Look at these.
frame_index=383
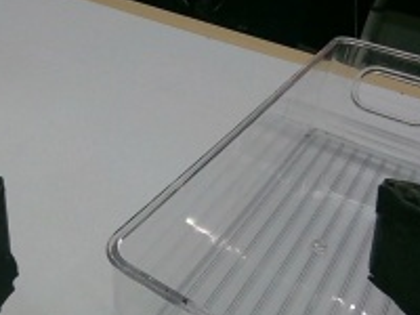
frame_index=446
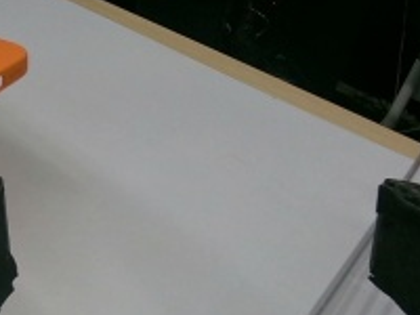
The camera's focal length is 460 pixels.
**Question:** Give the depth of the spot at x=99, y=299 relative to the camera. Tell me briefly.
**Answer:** Maybe 24.1cm.

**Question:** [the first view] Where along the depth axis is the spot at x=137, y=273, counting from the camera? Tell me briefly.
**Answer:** Roughly 13.7cm from the viewpoint.

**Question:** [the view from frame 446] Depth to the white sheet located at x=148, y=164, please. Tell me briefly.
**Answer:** Somewhere near 35.1cm.

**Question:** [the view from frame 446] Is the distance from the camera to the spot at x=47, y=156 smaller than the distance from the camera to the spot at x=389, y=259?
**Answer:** No

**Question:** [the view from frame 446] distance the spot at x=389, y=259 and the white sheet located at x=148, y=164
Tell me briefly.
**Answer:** About 26.7cm, straight-line.

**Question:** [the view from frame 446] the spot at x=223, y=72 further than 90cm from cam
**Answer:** No

